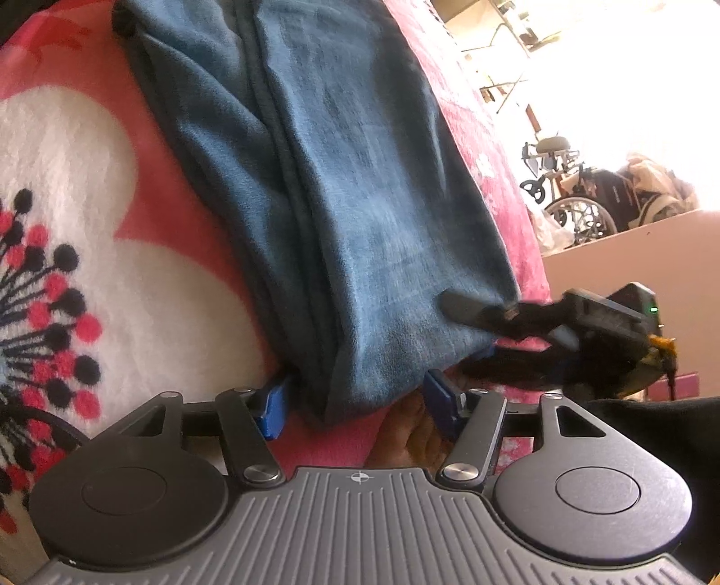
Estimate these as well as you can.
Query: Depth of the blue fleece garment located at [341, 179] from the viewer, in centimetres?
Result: 15.6cm
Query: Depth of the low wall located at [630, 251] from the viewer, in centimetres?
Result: 91.7cm
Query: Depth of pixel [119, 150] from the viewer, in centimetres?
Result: 10.4cm
